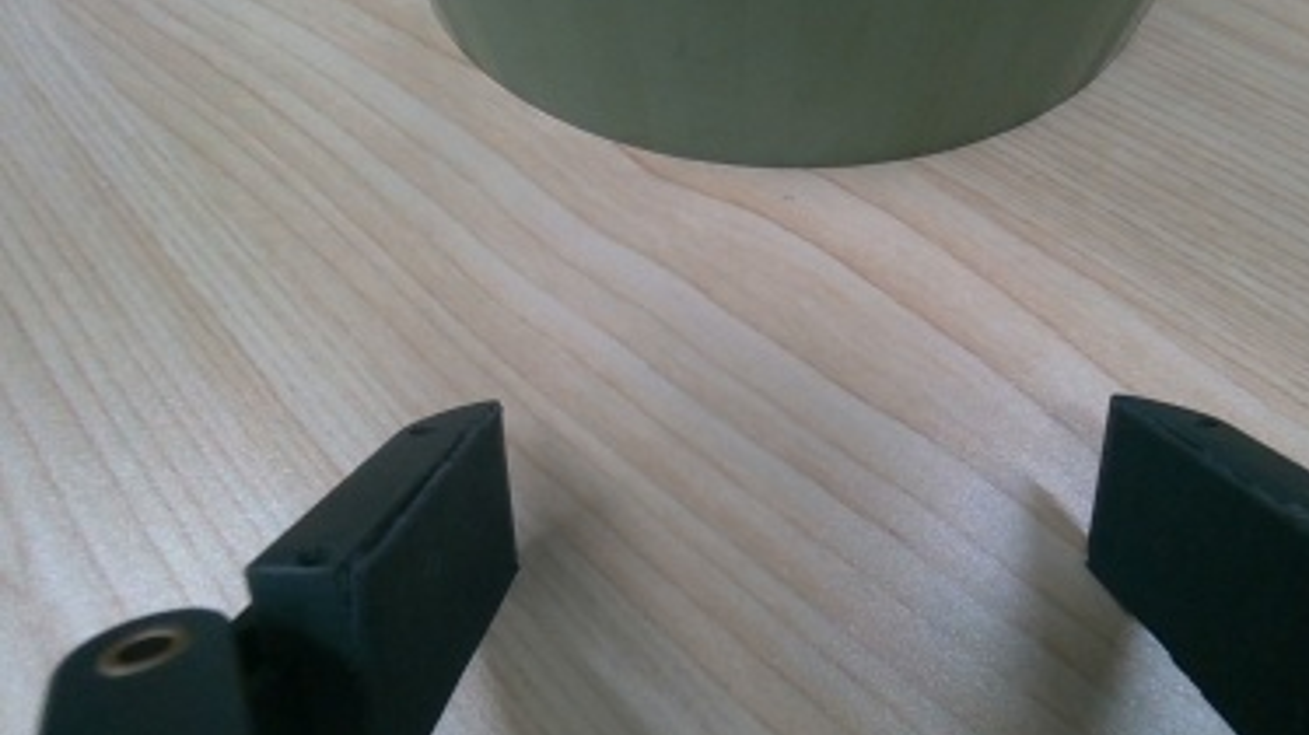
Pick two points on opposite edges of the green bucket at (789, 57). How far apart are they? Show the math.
True span ≈ 11.8 cm
Opposite edges: (481, 68), (1104, 68)
Span in the image = 1104 - 481 = 623 px
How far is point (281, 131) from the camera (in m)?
0.14
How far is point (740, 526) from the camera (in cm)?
10.4
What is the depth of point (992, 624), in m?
0.10
